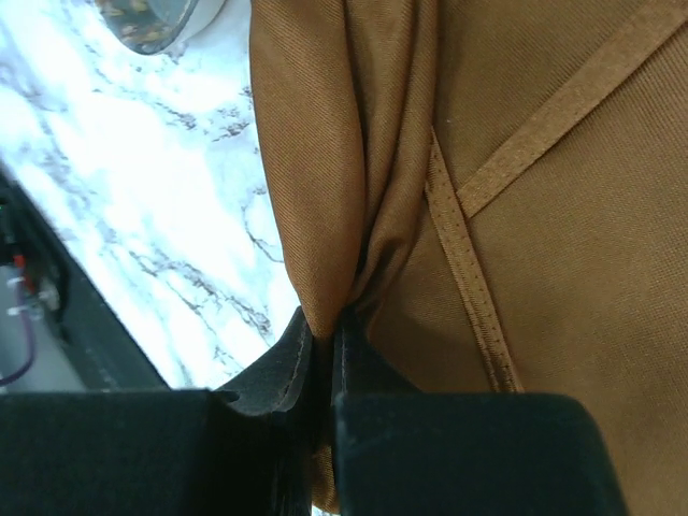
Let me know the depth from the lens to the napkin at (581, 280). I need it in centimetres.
10.3 centimetres.
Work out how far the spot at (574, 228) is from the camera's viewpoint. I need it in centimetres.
10.1 centimetres.
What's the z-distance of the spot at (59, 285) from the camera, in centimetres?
34.5 centimetres.
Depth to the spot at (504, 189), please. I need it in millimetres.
108 millimetres.
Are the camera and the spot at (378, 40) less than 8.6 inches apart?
Yes.
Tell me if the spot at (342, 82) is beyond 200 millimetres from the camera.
No.
